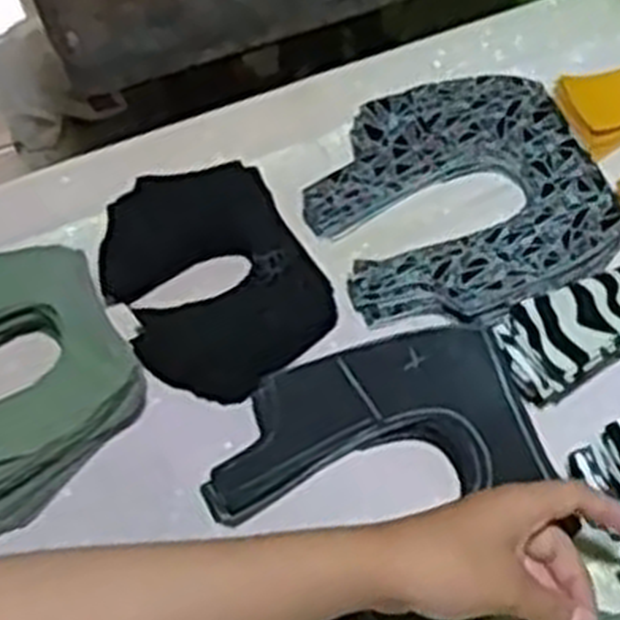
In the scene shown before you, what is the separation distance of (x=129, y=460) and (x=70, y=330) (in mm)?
86

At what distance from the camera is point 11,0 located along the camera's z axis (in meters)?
2.17

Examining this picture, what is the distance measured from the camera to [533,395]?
67.2 centimetres

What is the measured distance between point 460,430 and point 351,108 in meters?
0.27

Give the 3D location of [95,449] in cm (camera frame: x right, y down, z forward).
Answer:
(-12.7, 8.5, 69.9)

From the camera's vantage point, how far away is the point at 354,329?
73.4 cm

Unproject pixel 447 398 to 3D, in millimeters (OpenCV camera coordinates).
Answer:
(83, 53, 665)

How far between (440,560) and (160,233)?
36.0 cm

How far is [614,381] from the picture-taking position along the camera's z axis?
694 millimetres

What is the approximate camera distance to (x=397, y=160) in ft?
2.58

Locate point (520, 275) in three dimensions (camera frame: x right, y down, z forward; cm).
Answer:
(13.6, -2.2, 70.9)

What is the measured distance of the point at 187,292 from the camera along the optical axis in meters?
0.76

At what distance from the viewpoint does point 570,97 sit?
79.7cm

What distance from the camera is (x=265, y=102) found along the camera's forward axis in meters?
0.84

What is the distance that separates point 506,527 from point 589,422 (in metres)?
0.19

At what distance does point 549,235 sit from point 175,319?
248mm

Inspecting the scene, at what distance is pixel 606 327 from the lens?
26.30 inches
